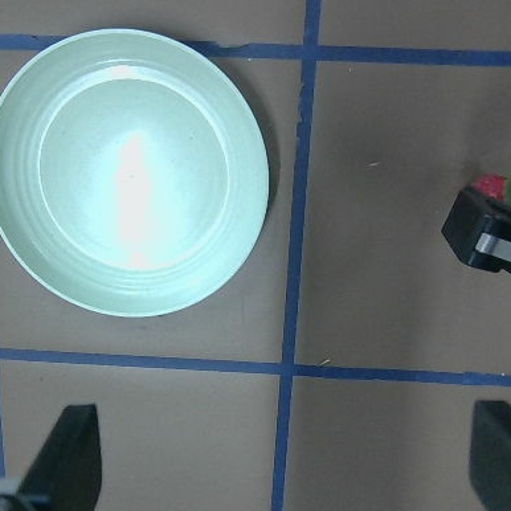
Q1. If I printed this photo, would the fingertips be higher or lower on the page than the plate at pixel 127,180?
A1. lower

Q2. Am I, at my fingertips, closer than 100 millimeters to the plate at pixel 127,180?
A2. no

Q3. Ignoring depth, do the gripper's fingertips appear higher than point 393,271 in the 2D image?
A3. no

